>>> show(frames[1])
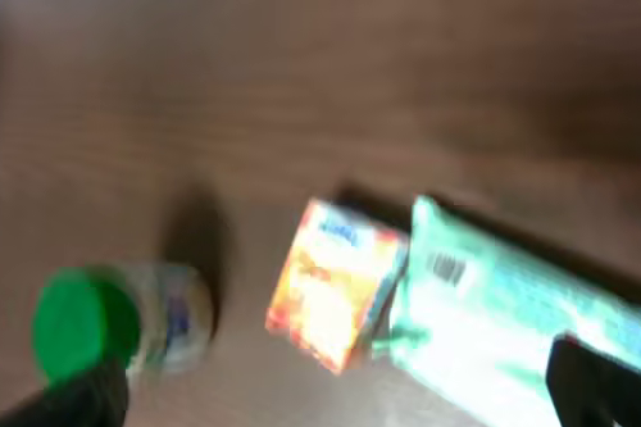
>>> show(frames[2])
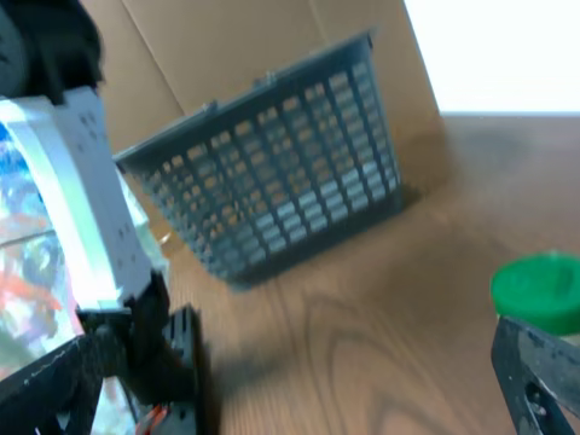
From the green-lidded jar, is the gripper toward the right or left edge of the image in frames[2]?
left
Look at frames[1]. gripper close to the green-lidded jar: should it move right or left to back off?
right
